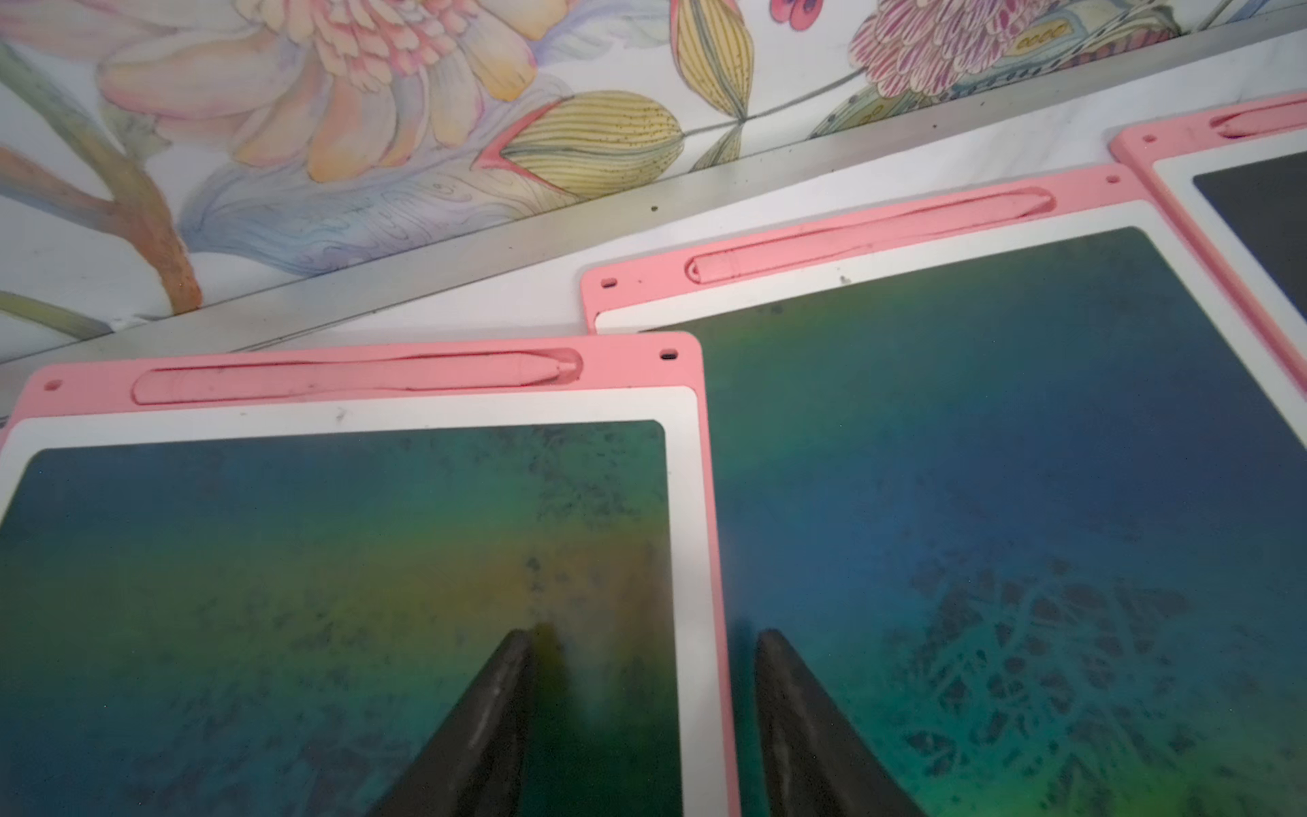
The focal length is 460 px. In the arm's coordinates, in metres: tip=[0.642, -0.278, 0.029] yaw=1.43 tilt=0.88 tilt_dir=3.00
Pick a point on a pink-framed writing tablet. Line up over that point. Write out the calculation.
Pink-framed writing tablet: at (542, 444)
Where the gripper would land: (648, 654)
Error right in the picture ≈ -0.028 m
Error up in the picture ≈ 0.047 m
Picture right, in the arm's axes = (cos(yaw), sin(yaw)) = (cos(1.43), sin(1.43)) = (0.140, 0.990)
Picture up, in the arm's axes = (-sin(yaw), cos(yaw)) = (-0.990, 0.140)
Move = error right * picture right + error up * picture up = -0.028 * (0.140, 0.990) + 0.047 * (-0.990, 0.140) = (-0.050, -0.021) m
Goal = tip + move = (0.642, -0.278) + (-0.050, -0.021) = (0.592, -0.299) m
Length of the move = sqrt((-0.050)^2 + (-0.021)^2) = 0.054 m
Lined up already (within 0.02 m)? 0.054 >= 0.02, so no
